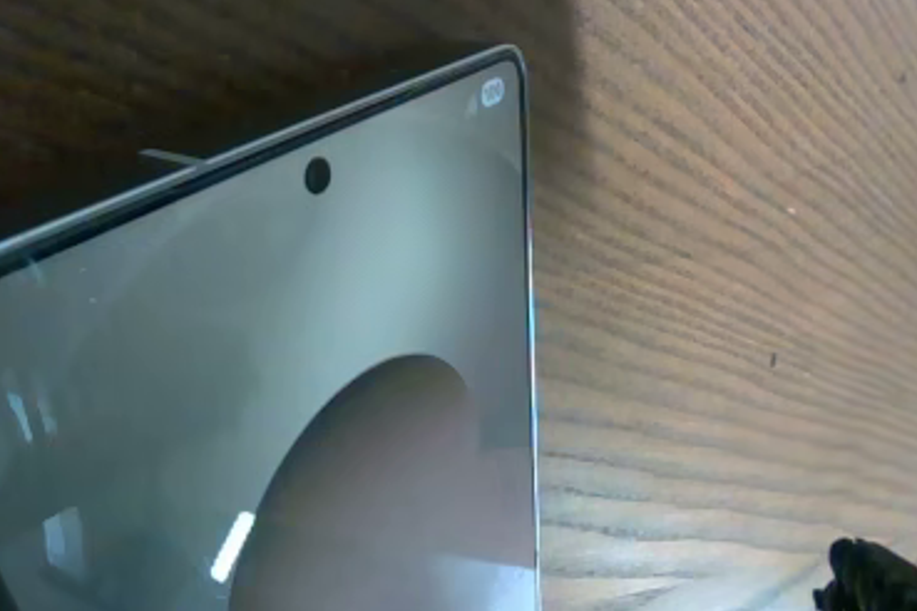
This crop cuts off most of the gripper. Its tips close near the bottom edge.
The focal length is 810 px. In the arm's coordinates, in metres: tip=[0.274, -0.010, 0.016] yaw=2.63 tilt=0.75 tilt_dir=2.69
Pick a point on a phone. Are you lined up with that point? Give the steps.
Phone: at (182, 406)
Where the gripper would land if lowered straight down: (401, 512)
Gap right in the picture: about -0.026 m
Gap up in the picture: about 0.029 m
Picture right, in the arm's axes = (cos(yaw), sin(yaw)) = (cos(2.63), sin(2.63)) = (-0.872, 0.490)
Picture up, in the arm's axes = (-sin(yaw), cos(yaw)) = (-0.490, -0.872)
Move = gap right * picture right + gap up * picture up = -0.026 * (-0.872, 0.490) + 0.029 * (-0.490, -0.872) = (0.008, -0.038) m
Target = tip + move = (0.274, -0.010) + (0.008, -0.038) = (0.282, -0.048) m
Distance to move = sqrt(0.008^2 + (-0.038)^2) = 0.039 m
Lined up (within 0.02 m)? 0.039 >= 0.02, so no
